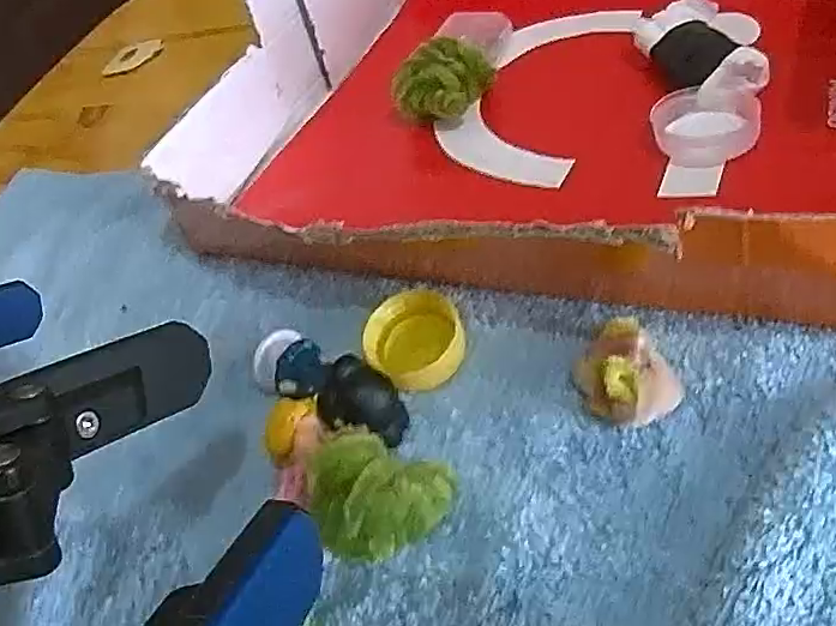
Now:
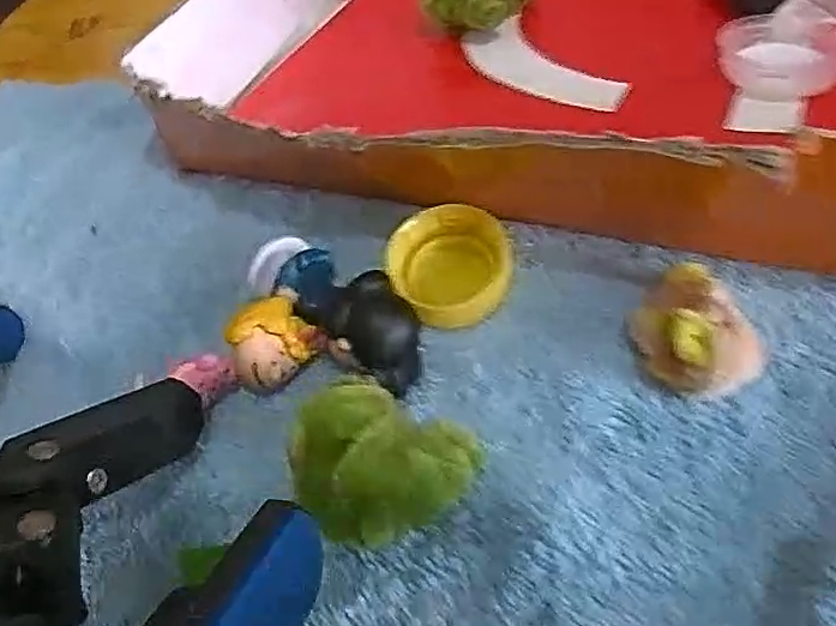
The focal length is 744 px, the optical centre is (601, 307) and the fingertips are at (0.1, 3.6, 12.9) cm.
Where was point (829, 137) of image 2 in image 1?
[704, 214]
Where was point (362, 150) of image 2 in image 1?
[349, 242]
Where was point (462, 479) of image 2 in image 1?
[444, 501]
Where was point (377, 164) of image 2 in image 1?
[361, 250]
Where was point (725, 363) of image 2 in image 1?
[647, 398]
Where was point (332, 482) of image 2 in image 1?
[344, 513]
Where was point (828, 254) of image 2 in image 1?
[738, 300]
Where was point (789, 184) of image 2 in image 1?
[678, 255]
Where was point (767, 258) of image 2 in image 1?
[689, 306]
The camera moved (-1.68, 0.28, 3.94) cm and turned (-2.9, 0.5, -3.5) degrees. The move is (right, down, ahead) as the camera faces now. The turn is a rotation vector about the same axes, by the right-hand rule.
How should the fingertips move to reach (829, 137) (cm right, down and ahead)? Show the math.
Match in image 1: (704, 214)
Lens distortion: small
Without the rotation = (704, 214) rotated by (2.9, -0.5, 3.5) degrees = (705, 182)
Parallax in x = 705 - 829 = -124 px
Pixels from centre = 705 - 601 = 104 px
Depth = (focal length * move right - pixels from centre * move ahead) / parallax = (744 * (-1.68) - 104 * 3.94) / (-124) = (-1249.92 - 409.76) / (-124) = -1659.68 / (-124) = 13.4 cm
Right of the camera ~ 4.3 cm
Down from the camera ~ -3.2 cm
From the fingertips = (right, down, depth) - fingertips = (4.3, -3.2, 13.4) - (0.1, 3.6, 12.9) = (4.2, -6.8, 0.5) cm
Would the fingertips close on that exact spot? no
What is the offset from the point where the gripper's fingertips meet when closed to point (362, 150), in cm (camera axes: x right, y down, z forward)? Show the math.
Match in image 1: (349, 242)
Lens distortion: too large to triangulate
Depth by eye ~ 16.2 cm
Right of the camera ~ -5.5 cm
Down from the camera ~ -3.6 cm
From the fingertips = (right, down, depth) - fingertips = (-5.5, -3.6, 16.2) - (0.1, 3.6, 12.9) = (-5.6, -7.2, 3.3) cm
Would the fingertips close on that exact spot? no
